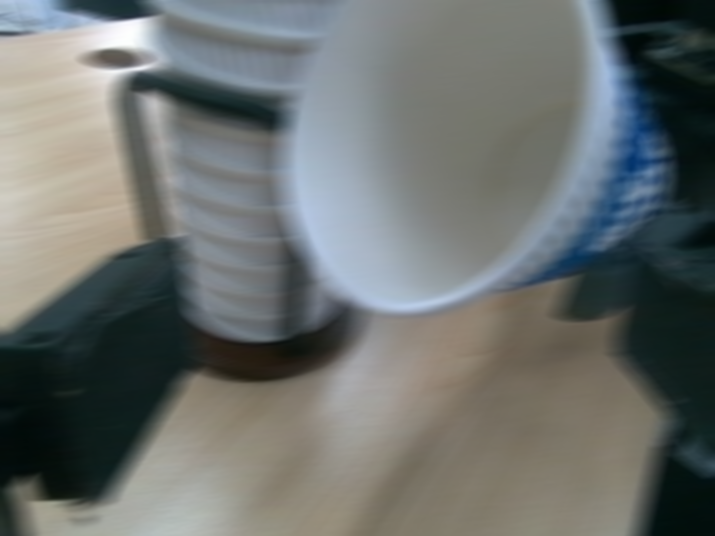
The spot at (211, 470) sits 19.3 centimetres from the camera.
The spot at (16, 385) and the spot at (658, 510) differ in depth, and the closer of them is the spot at (16, 385).
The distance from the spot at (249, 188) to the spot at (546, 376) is 18.2 centimetres.
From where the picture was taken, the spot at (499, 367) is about 25.3 centimetres away.
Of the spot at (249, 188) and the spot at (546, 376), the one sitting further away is the spot at (546, 376).
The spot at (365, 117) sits 13.6 centimetres from the camera.
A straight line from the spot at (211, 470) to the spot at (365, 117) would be 14.8 centimetres long.
